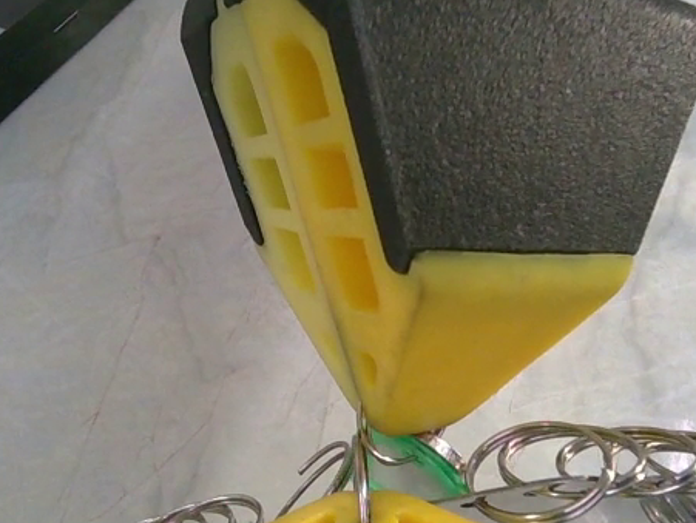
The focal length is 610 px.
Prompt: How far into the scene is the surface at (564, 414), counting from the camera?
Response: 0.250 metres

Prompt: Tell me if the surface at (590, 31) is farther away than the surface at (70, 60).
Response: no

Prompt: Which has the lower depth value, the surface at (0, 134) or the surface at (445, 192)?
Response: the surface at (445, 192)

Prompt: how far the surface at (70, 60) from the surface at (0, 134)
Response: 0.071 metres

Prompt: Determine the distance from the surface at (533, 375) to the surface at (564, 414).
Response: 0.021 metres

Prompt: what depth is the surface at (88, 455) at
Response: 0.253 metres

